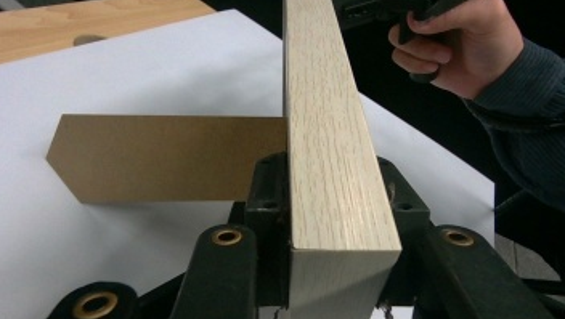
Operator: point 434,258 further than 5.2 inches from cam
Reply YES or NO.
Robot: NO
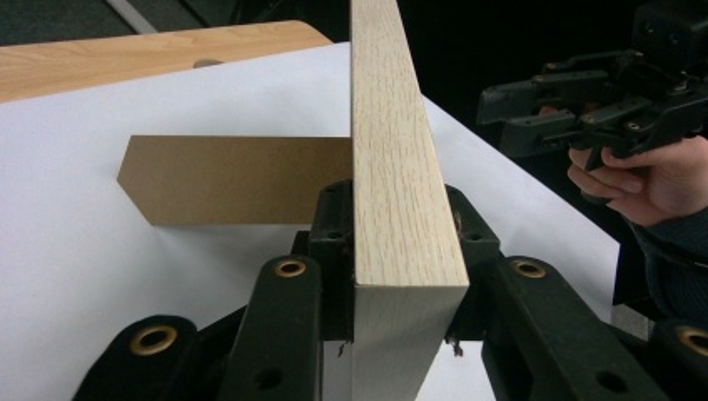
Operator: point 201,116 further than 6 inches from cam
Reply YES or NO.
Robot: YES
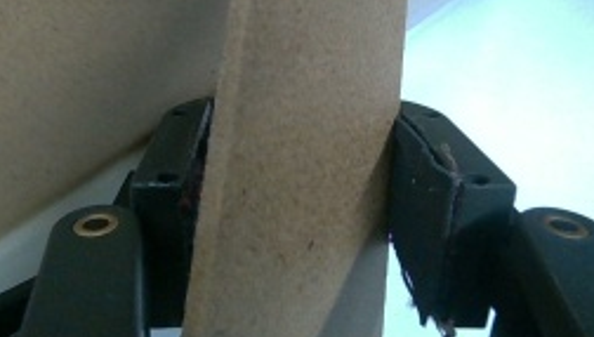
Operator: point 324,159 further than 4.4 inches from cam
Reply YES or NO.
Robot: NO
